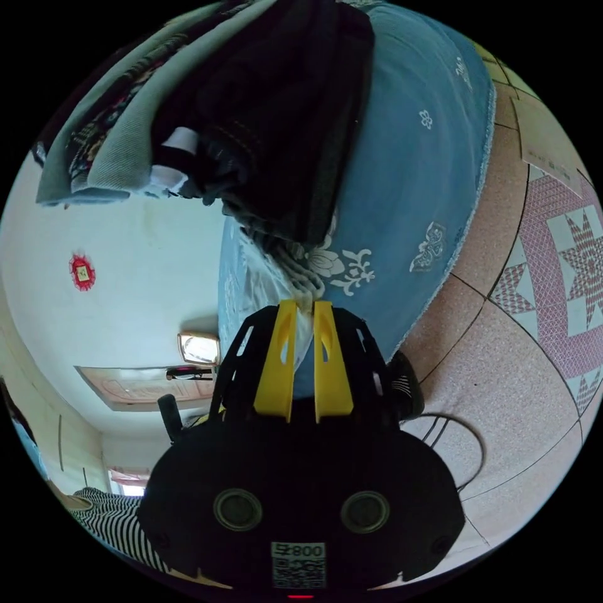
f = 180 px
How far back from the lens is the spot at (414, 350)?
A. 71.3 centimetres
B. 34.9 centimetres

A

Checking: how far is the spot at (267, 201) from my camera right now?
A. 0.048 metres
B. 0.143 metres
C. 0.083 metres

B

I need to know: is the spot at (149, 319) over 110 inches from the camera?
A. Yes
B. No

B

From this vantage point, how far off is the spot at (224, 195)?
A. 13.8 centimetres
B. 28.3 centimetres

A

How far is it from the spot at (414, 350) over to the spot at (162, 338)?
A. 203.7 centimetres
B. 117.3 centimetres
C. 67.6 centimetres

A

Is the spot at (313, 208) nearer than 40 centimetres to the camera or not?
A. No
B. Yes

B

